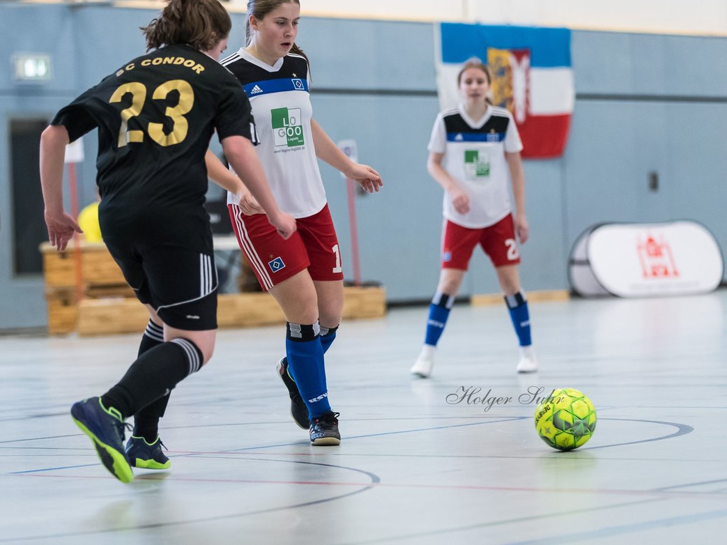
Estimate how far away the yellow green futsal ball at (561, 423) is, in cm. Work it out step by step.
Edge pixels: (565, 388), (565, 451)
True span: about 20.4 cm
Apparent span = 451 - 388 = 63 px
Focal length: about 2380 px
Distance from the camera = focal length * true span / apparent span = 2380 * 20.4 / 63 = 770.7 cm
